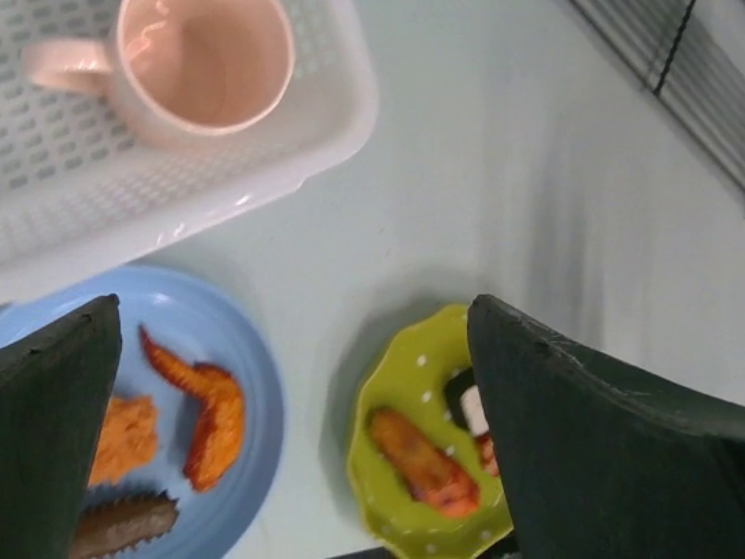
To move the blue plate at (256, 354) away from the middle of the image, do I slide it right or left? left
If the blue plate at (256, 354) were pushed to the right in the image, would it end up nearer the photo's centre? yes
